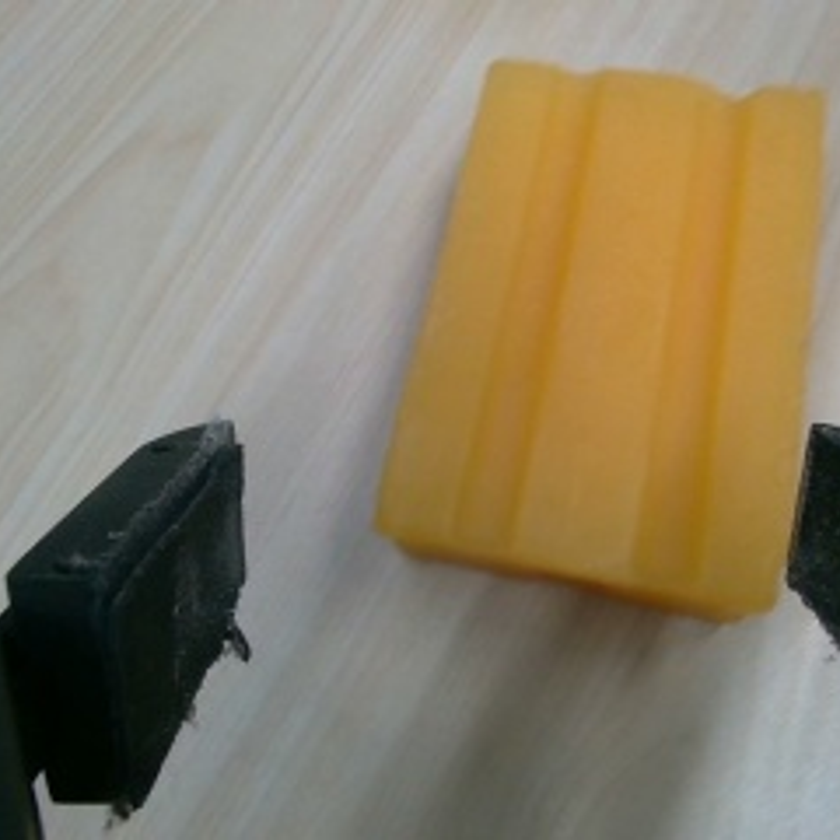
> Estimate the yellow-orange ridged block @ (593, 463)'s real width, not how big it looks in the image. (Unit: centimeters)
Close to 6.8cm.
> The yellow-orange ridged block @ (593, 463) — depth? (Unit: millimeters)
Around 132mm.
